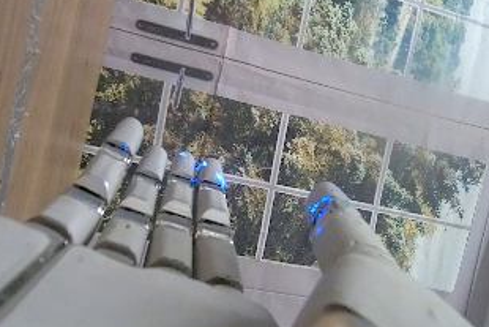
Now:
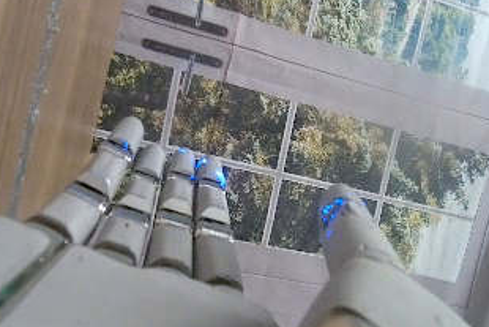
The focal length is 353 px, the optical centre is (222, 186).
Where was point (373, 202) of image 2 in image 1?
[368, 213]
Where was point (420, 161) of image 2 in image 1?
[414, 171]
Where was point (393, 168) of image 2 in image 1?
[387, 178]
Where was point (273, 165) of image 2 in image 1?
[266, 177]
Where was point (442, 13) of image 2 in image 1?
[433, 22]
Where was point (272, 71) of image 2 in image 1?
[263, 84]
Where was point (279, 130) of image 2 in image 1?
[272, 142]
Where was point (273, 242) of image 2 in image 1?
[267, 256]
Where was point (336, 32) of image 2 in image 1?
[327, 43]
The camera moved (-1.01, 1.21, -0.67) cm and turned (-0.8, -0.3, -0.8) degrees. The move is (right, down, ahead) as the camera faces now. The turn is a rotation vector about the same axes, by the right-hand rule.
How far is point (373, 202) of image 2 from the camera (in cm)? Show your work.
Same point in image 1: (368, 213)
Lens distortion: small
With the camera's turn undone = (368, 213) rotated by (0.8, 0.3, 0.8) degrees = (370, 210)
Shift in y = 210 − 202 = 8 px, too small to triangulate
Estimated depth ≈ 62.1 cm
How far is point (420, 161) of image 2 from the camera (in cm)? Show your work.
Same point in image 1: (414, 171)
Lens distortion: small
With the camera's turn undone = (414, 171) rotated by (0.8, 0.3, 0.8) degrees = (417, 169)
Shift in y = 169 − 161 = 8 px, too small to triangulate
Estimated depth ≈ 62.6 cm
